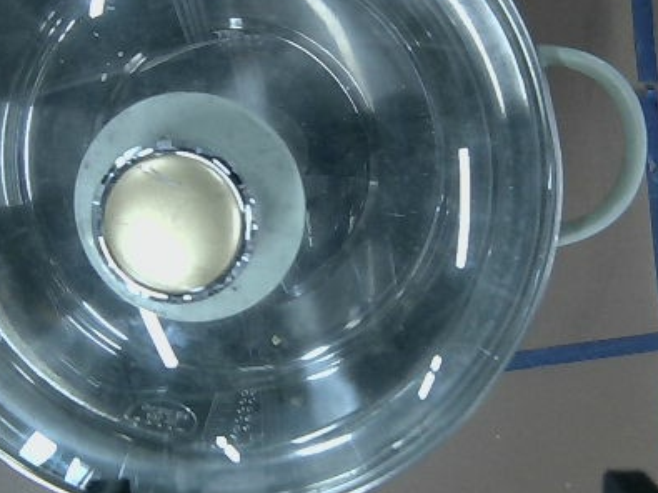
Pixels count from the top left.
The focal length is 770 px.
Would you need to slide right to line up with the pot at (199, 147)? No.
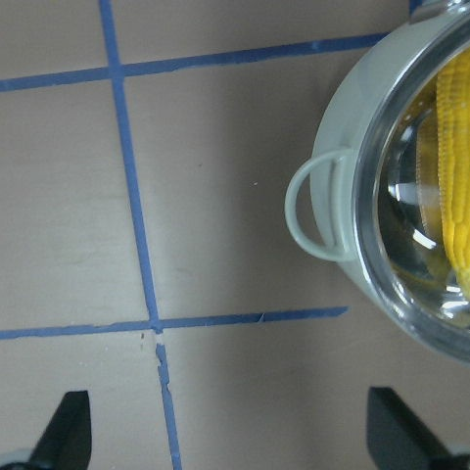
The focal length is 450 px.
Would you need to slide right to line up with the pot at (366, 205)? Yes.
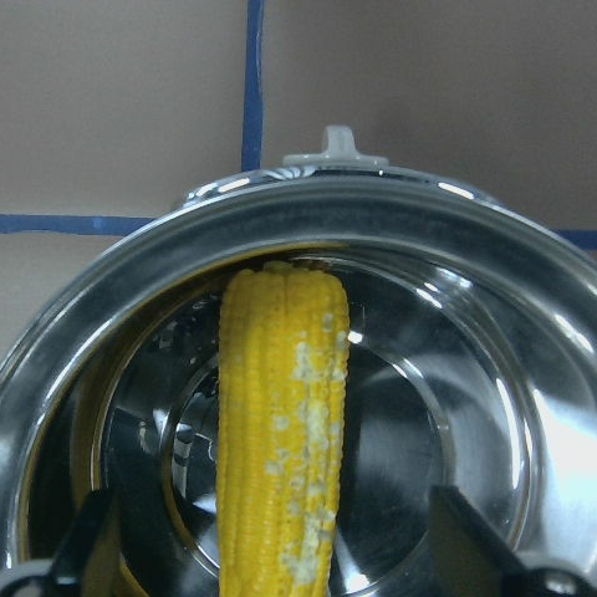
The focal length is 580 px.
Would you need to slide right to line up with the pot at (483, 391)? Yes.
